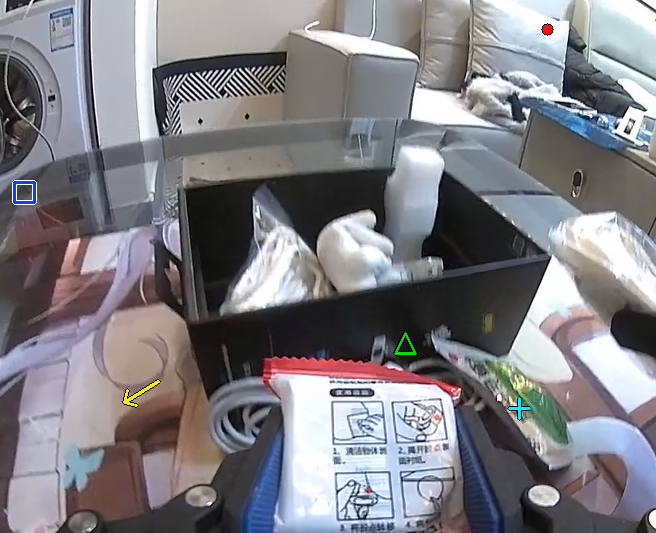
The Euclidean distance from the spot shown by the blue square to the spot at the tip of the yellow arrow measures 39.7 centimetres.
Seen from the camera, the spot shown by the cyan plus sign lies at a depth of 16.2 centimetres.
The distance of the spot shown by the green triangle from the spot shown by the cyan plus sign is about 6.2 centimetres.
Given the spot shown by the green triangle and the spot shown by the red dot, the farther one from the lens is the spot shown by the red dot.
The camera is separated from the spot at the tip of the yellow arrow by 19.5 centimetres.
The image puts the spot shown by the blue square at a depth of 42.1 centimetres.
